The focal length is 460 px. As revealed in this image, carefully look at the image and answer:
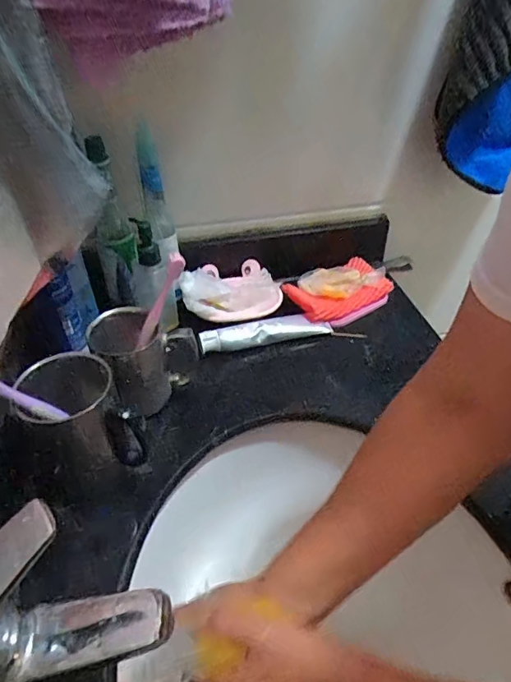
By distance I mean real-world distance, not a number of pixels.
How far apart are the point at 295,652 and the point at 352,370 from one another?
331mm

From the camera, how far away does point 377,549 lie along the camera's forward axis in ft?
1.16

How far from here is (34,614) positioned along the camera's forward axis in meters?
0.29

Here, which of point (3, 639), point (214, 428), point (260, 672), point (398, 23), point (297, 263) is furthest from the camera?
point (297, 263)

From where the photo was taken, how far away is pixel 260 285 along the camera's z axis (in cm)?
66.6

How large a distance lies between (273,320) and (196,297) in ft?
0.36

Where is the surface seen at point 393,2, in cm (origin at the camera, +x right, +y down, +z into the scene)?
(16.5, -40.3, 54.9)

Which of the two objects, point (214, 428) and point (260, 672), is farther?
point (214, 428)

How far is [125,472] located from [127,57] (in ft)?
1.25

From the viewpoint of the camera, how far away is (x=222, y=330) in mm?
600

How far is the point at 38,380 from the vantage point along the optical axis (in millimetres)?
433

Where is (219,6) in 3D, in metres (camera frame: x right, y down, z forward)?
(-0.032, -0.296, 0.406)

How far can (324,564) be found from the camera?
0.34 m

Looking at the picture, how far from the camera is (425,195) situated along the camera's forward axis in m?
0.72

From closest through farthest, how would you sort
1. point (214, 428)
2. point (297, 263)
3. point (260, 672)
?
point (260, 672) < point (214, 428) < point (297, 263)

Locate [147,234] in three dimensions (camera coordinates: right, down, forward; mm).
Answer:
(-135, -133, 576)

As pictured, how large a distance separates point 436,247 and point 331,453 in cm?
41.7

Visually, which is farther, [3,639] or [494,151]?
[494,151]

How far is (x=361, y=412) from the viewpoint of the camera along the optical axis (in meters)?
0.54

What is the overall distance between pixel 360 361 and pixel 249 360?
0.474ft

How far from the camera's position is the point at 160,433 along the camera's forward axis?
1.624 ft

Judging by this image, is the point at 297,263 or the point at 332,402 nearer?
the point at 332,402

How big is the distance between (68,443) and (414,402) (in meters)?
0.33
